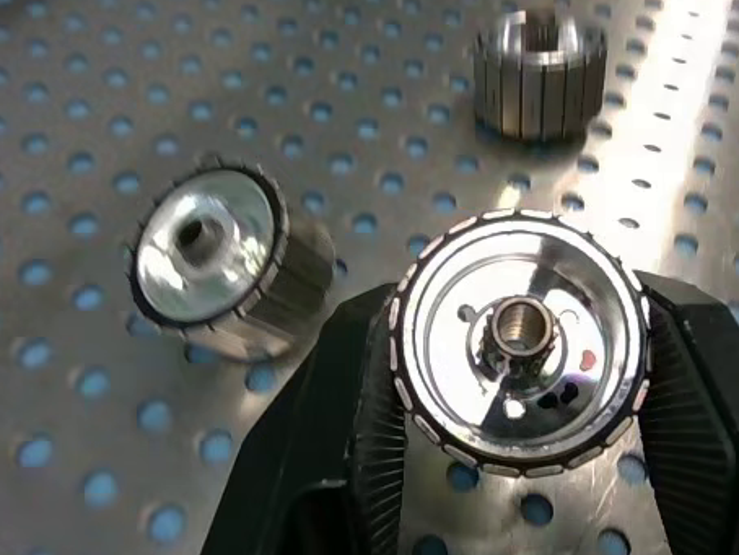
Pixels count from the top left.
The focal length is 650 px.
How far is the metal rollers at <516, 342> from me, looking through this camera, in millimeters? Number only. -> 95
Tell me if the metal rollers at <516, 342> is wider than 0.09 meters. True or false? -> False
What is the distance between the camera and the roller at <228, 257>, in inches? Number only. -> 5.1
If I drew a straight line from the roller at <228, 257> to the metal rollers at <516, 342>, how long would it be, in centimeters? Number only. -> 6.4
